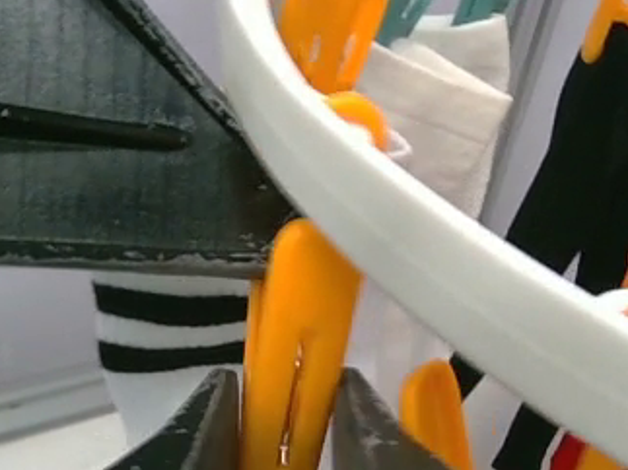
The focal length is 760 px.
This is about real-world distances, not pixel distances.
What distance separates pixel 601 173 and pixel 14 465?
44.5 cm

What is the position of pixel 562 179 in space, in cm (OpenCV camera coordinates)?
(7.0, -1.5, 21.9)

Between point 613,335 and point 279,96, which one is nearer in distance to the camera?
point 613,335

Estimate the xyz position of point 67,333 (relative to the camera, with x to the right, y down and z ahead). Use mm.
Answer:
(-202, 82, 617)

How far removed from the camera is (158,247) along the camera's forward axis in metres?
0.12

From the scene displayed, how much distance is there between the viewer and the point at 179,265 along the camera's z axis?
121 mm

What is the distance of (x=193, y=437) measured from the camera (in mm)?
105

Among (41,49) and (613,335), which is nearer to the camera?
(613,335)

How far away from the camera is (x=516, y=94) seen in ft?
2.18

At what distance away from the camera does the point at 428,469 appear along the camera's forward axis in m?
0.09

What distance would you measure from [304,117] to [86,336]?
0.57m

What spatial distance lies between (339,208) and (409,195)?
0.49 inches

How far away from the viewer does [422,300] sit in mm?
92

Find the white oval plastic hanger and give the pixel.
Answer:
(461, 251)

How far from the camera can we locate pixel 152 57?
0.12 m

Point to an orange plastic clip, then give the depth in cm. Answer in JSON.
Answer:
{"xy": [296, 329], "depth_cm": 11.5}

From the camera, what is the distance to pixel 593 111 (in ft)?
0.69

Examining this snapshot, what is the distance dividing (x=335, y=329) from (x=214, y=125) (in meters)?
0.04
